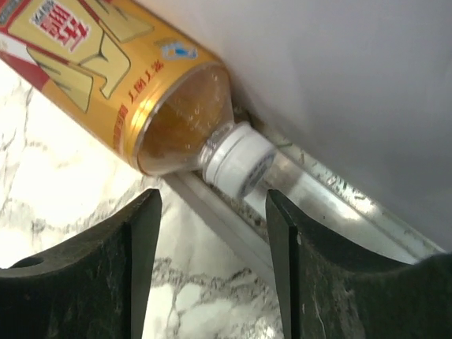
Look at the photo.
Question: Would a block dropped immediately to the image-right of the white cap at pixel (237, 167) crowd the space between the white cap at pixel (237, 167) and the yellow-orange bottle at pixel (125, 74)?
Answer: no

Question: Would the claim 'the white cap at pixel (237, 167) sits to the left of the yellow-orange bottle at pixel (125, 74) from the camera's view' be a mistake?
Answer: yes

